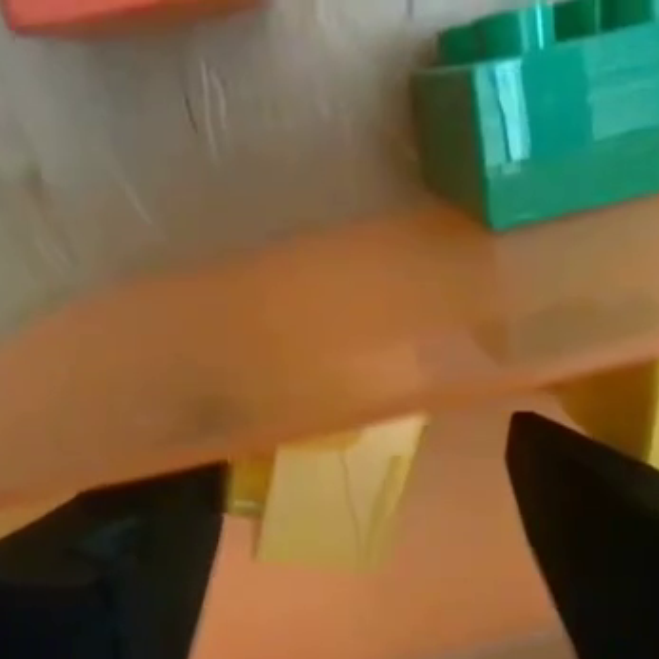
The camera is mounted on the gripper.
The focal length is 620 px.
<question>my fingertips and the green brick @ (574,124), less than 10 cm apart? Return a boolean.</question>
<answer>true</answer>
